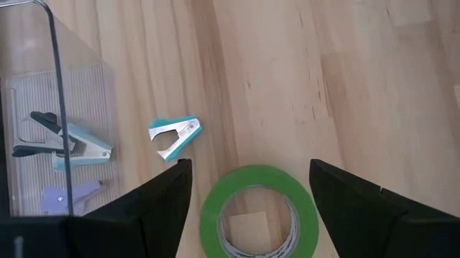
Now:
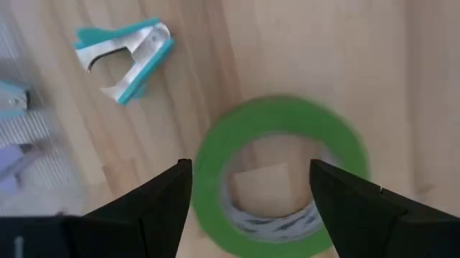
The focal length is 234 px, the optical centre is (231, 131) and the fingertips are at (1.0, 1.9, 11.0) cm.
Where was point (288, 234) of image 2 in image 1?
out of view
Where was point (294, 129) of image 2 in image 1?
[270, 186]
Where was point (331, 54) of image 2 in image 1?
[294, 143]
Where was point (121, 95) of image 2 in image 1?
[167, 156]
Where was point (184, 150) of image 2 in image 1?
[197, 195]
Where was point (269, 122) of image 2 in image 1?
[254, 179]
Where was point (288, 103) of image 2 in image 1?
[265, 169]
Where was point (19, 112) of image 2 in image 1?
[105, 160]
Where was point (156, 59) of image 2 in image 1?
[191, 137]
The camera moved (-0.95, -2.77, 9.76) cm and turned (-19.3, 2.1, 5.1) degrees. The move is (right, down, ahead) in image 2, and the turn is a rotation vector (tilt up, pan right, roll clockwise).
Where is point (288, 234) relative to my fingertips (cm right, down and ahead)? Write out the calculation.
Match in image 1: out of view, so can't triangulate
Estimated depth ≈ 16.8 cm
Right of the camera = (x − centre x) × depth ÷ focal length = (288 − 231) × 16.8 ÷ 234 = 4.1 cm
Down from the camera = (y − centre y) × depth ÷ focal length = (234 − 131) × 16.8 ÷ 234 = 7.4 cm
Offset = (right, down, depth) − fingertips = (4.1, 7.4, 16.8) − (1.0, 1.9, 11.0) = (3.1, 5.5, 5.8) cm
Would the fingertips close on that exact spot? no
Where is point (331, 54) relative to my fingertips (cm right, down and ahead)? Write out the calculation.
Match in image 1: (294, 143)
Lens distortion: small
Corrected for the turn = (294, 143) rotated by (19.3, -2.1, -5.1) degrees = (285, 57)
Parallax in x = 285 − 331 = -46 px
Pixels from centre = 285 − 231 = 54 px
Depth = (focal length × move right − pixels from centre × move ahead) ÷ parallax = (234 × (-0.95) − 54 × 9.76) ÷ (-46) = (-222.3 − 527.04) ÷ (-46) = -749.34 ÷ (-46) = 16.3 cm
Right of the camera = (x − centre x) × depth ÷ focal length = (331 − 231) × 16.3 ÷ 234 = 7.0 cm
Down from the camera = (y − centre y) × depth ÷ focal length = (54 − 131) × 16.3 ÷ 234 = -5.4 cm
Offset = (right, down, depth) − fingertips = (7.0, -5.4, 16.3) − (1.0, 1.9, 11.0) = (6.0, -7.3, 5.3) cm
Would the fingertips close on that exact spot? no
